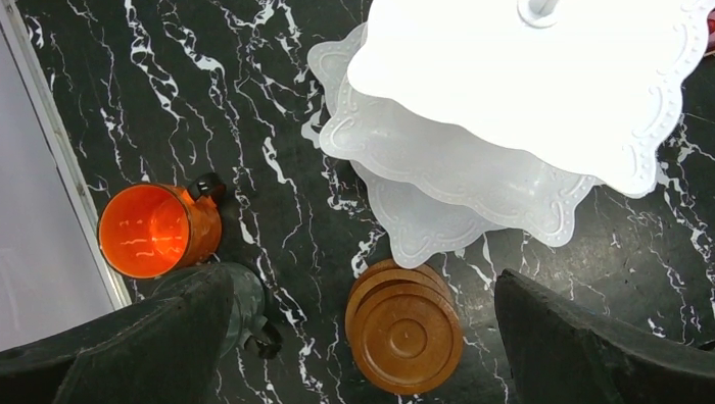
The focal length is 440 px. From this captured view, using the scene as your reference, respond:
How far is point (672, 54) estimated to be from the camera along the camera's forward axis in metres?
0.198

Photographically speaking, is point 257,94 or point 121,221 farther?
point 257,94

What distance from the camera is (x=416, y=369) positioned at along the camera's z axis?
0.424 meters

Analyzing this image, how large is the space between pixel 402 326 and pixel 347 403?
0.112m

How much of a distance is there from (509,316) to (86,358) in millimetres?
107

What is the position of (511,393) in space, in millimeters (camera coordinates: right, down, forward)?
(161, 200, 449)

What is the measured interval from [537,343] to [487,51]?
146mm

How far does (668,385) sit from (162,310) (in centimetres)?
9.8

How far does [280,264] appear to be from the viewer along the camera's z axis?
1.548 feet

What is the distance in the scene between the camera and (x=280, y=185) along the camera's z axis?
475 mm

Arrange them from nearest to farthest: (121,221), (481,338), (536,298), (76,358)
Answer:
1. (76,358)
2. (536,298)
3. (121,221)
4. (481,338)

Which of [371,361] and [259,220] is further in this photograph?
[259,220]

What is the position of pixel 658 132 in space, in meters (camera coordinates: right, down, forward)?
(0.135, -0.031, 0.194)

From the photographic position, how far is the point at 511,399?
448 millimetres

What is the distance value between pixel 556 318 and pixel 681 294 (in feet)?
1.484

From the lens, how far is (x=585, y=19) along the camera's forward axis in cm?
20.6

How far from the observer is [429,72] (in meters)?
0.204

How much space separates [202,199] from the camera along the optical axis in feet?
1.449

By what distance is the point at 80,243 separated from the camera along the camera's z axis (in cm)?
52.2

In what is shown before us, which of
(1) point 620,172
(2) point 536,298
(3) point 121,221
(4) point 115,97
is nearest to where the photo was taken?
(2) point 536,298

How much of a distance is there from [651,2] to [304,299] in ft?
1.255

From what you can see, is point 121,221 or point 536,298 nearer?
point 536,298

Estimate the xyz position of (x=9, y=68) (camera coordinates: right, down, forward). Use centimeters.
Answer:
(-40.9, -15.6, 53.1)
